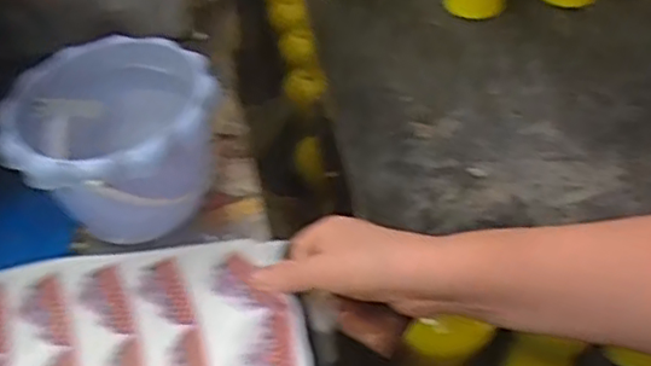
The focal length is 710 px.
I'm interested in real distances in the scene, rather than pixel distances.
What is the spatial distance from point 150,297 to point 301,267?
119mm

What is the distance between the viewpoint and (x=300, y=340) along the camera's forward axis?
50.5 cm

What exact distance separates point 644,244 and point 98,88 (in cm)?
42.2

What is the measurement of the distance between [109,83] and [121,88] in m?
0.011

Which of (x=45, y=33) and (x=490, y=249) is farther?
(x=45, y=33)

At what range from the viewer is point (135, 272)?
1.756 ft

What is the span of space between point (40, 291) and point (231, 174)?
0.179m

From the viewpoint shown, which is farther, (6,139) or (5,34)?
(5,34)

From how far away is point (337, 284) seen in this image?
0.475 meters

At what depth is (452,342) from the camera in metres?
0.646

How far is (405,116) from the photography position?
76.1 centimetres

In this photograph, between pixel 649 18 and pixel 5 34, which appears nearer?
pixel 5 34

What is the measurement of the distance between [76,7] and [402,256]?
457mm

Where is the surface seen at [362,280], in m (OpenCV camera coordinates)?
(0.024, 0.063, 0.466)

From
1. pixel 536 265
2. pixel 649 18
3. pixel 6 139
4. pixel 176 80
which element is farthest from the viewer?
pixel 649 18

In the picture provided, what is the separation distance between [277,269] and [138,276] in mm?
113

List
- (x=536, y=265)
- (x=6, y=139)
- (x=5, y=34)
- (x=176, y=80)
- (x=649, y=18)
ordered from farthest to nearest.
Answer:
(x=649, y=18)
(x=5, y=34)
(x=176, y=80)
(x=6, y=139)
(x=536, y=265)

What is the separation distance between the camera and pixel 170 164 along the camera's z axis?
0.498m

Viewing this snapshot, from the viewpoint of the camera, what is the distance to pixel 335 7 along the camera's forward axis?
94.6cm

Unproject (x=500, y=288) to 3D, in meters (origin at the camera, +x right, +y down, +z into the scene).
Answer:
(0.108, 0.065, 0.448)

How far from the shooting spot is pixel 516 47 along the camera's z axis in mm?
847

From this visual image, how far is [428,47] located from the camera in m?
0.866

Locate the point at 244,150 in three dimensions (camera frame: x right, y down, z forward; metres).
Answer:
(-0.071, -0.029, 0.626)
